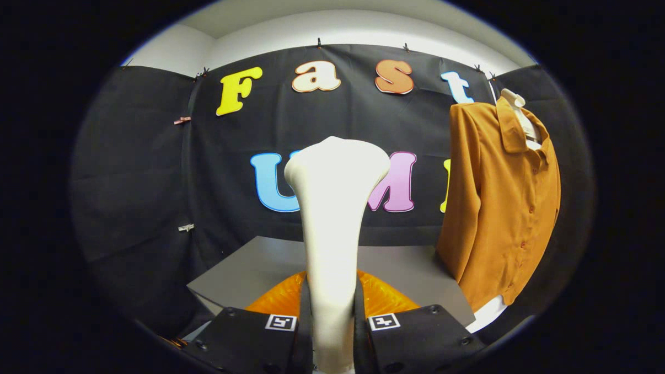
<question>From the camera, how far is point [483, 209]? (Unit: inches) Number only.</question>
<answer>9.2</answer>
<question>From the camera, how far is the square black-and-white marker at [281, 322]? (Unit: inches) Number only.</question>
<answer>2.2</answer>
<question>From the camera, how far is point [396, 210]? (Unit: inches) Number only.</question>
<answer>30.8</answer>
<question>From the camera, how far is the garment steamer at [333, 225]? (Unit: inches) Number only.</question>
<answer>4.4</answer>
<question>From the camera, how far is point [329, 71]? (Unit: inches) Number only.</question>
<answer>28.5</answer>
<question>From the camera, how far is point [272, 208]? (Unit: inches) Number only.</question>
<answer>33.2</answer>
